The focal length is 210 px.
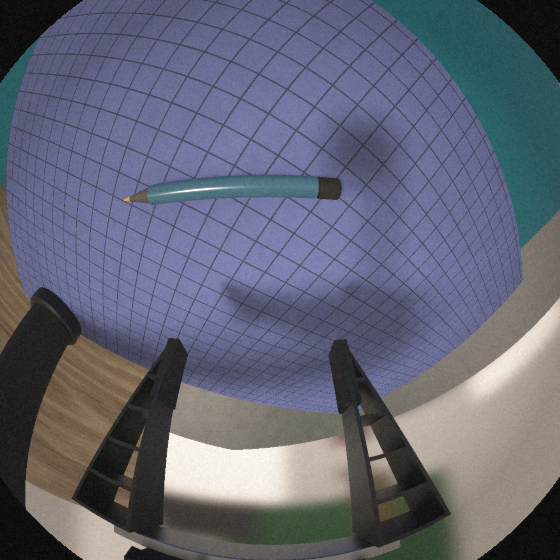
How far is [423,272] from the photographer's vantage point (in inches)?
6.14

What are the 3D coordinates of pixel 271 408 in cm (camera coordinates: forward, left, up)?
(203.1, 9.3, -140.0)

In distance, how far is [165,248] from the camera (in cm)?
13.3

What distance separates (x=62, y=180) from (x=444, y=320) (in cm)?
40.4

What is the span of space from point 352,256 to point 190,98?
0.475ft

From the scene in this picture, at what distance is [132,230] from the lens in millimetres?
122

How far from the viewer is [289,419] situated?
2.344 m

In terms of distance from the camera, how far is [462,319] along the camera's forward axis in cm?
20.7

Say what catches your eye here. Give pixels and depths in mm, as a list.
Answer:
- marker [240,188]: 102 mm

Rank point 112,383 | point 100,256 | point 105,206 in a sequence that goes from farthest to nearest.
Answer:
point 112,383 → point 100,256 → point 105,206

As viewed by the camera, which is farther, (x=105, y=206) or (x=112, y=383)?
(x=112, y=383)

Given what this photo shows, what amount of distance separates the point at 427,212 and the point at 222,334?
7.88 inches

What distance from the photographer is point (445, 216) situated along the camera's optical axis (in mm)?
124

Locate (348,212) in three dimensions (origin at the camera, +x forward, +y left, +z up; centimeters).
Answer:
(12.5, -4.3, 4.2)

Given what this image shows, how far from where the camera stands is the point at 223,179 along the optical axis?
0.329 feet

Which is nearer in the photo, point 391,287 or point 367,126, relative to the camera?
point 367,126

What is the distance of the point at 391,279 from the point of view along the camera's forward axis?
0.521 ft

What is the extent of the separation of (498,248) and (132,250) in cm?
34.7
